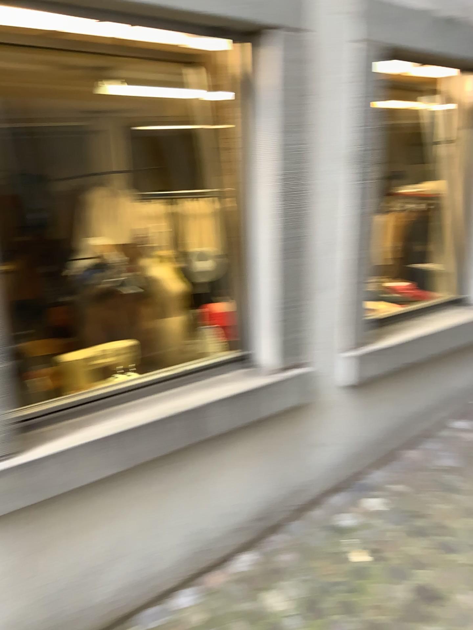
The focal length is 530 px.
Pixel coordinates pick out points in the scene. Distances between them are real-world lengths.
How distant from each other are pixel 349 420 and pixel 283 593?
857mm

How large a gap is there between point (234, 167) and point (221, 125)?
200 mm

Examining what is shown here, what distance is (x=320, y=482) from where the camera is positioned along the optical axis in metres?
2.31

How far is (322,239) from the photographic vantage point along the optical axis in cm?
206

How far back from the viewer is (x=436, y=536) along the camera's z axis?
6.45 feet

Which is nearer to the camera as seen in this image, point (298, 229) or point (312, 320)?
point (298, 229)

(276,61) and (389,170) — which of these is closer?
(276,61)

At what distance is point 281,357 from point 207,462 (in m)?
0.49

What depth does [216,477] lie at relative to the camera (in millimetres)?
1943

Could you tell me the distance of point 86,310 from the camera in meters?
3.62

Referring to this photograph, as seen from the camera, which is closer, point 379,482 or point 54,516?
point 54,516

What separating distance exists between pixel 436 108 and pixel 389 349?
131cm

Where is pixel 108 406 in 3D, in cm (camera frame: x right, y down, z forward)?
(-41, 32, 170)

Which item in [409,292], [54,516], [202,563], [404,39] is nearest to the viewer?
[54,516]

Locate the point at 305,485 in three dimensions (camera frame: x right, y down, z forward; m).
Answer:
(0.30, 0.76, 2.26)

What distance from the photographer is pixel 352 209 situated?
2176 mm

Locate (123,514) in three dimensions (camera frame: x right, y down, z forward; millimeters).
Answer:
(-363, 668, 1701)

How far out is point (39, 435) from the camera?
1.52 m

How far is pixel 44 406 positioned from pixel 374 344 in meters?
1.43

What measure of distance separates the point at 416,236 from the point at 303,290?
1.22 metres

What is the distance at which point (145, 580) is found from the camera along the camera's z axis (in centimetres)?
181

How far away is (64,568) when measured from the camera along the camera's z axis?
160cm

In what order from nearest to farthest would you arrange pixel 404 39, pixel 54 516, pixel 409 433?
1. pixel 54 516
2. pixel 404 39
3. pixel 409 433
